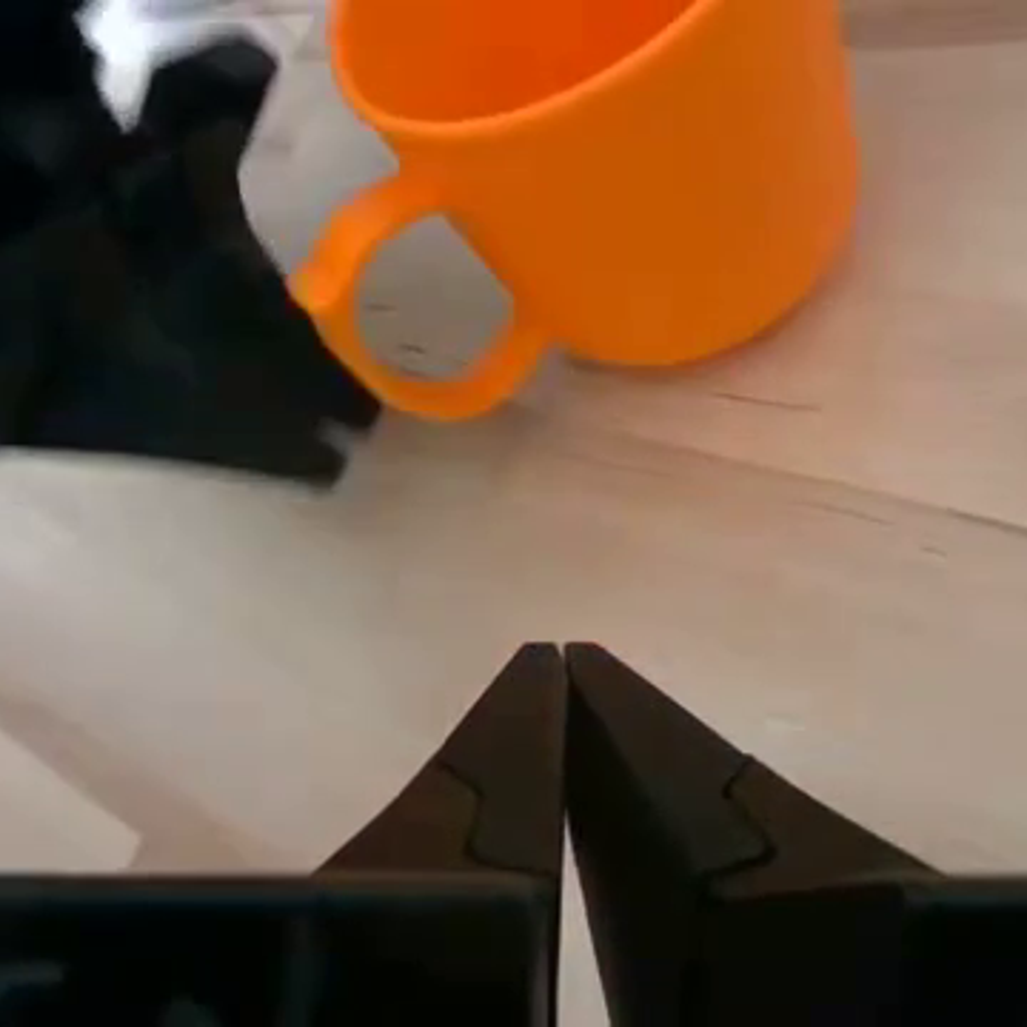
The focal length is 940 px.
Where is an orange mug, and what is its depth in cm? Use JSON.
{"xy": [614, 129], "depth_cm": 15.4}
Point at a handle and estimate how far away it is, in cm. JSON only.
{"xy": [397, 201], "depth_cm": 18.5}
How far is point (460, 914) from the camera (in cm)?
3.6
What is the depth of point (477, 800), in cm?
6.8
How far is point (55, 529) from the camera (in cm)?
30.9
